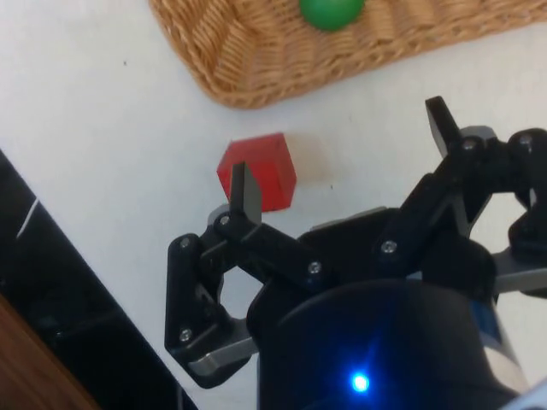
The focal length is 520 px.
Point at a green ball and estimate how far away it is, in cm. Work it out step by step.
Location: (326, 14)
Endpoints: (303, 15), (357, 15)
Apparent size = 357 - 303 = 54 px
Actual size ~ 3.6 cm
Distance = focal length * actual size / apparent size = 520 * 3.6 / 54 = 34.7 cm
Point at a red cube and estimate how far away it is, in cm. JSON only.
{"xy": [265, 154], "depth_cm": 41.4}
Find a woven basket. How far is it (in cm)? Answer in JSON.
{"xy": [251, 51], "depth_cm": 38.0}
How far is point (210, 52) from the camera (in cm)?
35.9
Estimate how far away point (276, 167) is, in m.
0.41
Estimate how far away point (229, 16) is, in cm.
37.3
